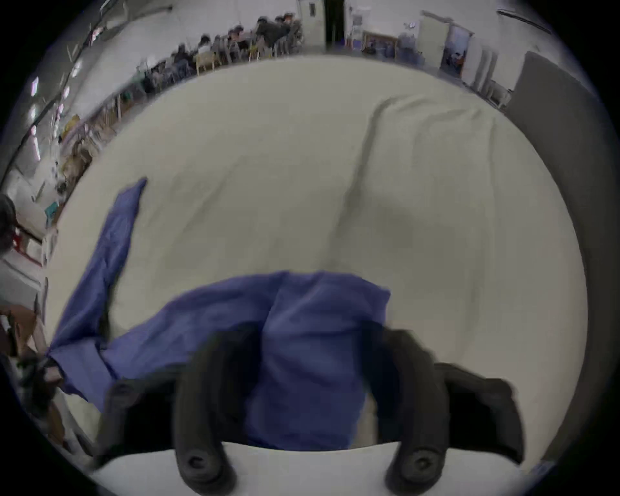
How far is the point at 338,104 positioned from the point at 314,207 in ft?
0.708

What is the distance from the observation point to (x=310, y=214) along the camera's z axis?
0.146 m

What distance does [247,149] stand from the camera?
0.190 metres

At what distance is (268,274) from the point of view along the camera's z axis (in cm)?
14.1

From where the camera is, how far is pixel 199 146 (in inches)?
8.20

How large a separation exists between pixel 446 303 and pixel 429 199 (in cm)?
9.7

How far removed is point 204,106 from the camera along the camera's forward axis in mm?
291

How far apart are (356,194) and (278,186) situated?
0.230 feet

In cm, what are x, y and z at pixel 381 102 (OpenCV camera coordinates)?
(12.4, -25.4, 23.8)

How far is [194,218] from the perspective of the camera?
0.152m

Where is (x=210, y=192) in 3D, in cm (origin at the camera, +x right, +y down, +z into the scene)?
(-10.2, -5.7, 16.5)

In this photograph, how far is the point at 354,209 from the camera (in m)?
0.146

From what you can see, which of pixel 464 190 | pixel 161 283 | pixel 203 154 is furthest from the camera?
pixel 203 154

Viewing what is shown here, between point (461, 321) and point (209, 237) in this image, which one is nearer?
point (461, 321)

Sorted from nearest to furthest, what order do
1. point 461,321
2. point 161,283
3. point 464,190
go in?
point 461,321, point 161,283, point 464,190

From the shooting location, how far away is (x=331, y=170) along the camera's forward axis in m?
0.166

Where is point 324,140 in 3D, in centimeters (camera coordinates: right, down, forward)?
(1.7, -12.3, 18.7)

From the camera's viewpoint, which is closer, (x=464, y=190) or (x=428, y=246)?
(x=428, y=246)

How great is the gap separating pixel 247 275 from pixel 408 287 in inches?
4.72

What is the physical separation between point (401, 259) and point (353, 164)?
4.12 inches

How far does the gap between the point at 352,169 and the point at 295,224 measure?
0.267 ft

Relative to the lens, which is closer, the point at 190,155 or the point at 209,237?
the point at 209,237

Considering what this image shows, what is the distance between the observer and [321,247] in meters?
0.133
